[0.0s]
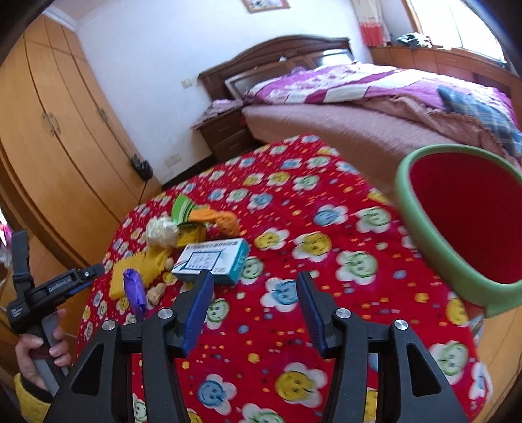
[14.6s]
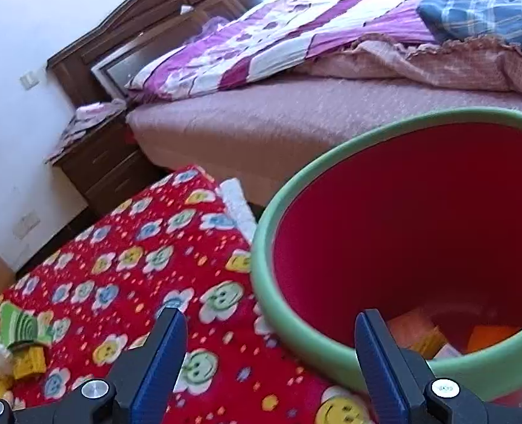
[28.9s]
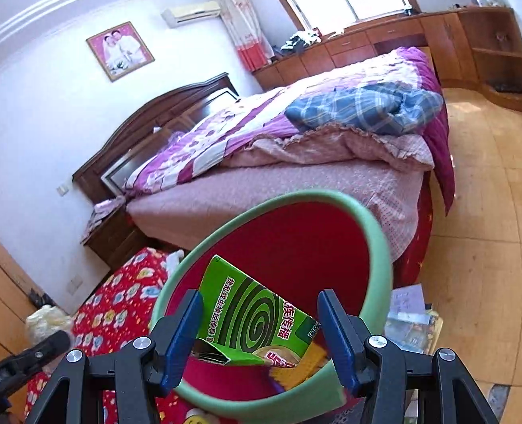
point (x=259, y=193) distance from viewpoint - 67.7 centimetres
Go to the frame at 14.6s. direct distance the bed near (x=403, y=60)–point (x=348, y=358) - 62.3 centimetres
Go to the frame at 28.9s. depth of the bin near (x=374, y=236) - 17.3 centimetres
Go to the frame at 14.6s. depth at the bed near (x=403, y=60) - 62.9 centimetres
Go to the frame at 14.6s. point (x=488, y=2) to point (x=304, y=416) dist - 70.3 centimetres
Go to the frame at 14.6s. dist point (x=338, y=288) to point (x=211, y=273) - 12.5 centimetres
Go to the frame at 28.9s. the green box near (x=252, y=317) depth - 10.6 centimetres
